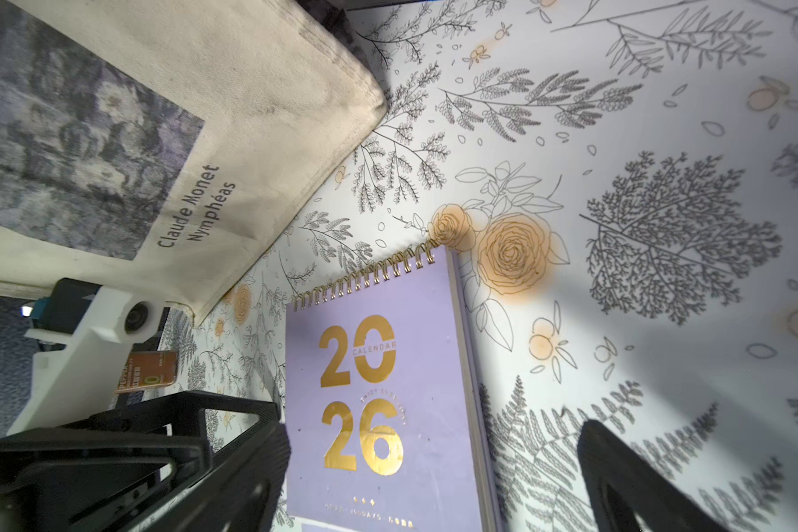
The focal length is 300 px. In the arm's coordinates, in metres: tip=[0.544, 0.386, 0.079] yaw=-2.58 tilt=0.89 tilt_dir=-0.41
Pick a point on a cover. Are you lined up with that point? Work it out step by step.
Cover: at (381, 391)
Spot straight below the gripper: (503, 406)
Offset right in the image: about -0.070 m
Offset up in the image: about 0.001 m
Image right, in the arm's axes = (cos(yaw), sin(yaw)) = (cos(-2.58), sin(-2.58)) = (-0.846, -0.533)
Image up, in the arm's axes = (-sin(yaw), cos(yaw)) = (0.533, -0.846)
Move = offset right * image right + offset up * image up = -0.070 * (-0.846, -0.533) + 0.001 * (0.533, -0.846) = (0.060, 0.036) m
New position = tip + move = (0.544, 0.386) + (0.060, 0.036) = (0.604, 0.422) m
Distance to move = sqrt(0.060^2 + 0.036^2) = 0.070 m
Lined up (within 0.02 m)? 0.070 >= 0.02, so no
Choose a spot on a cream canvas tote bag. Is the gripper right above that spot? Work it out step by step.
Cream canvas tote bag: at (230, 115)
Spot straight below the gripper: (503, 406)
Offset right in the image: about -0.165 m
Offset up in the image: about 0.173 m
Image right, in the arm's axes = (cos(yaw), sin(yaw)) = (cos(-2.58), sin(-2.58)) = (-0.846, -0.533)
Image up, in the arm's axes = (-sin(yaw), cos(yaw)) = (0.533, -0.846)
Move = offset right * image right + offset up * image up = -0.165 * (-0.846, -0.533) + 0.173 * (0.533, -0.846) = (0.232, -0.058) m
New position = tip + move = (0.544, 0.386) + (0.232, -0.058) = (0.776, 0.328) m
Distance to move = sqrt(0.232^2 + (-0.058)^2) = 0.239 m
Lined up (within 0.02 m)? 0.239 >= 0.02, so no
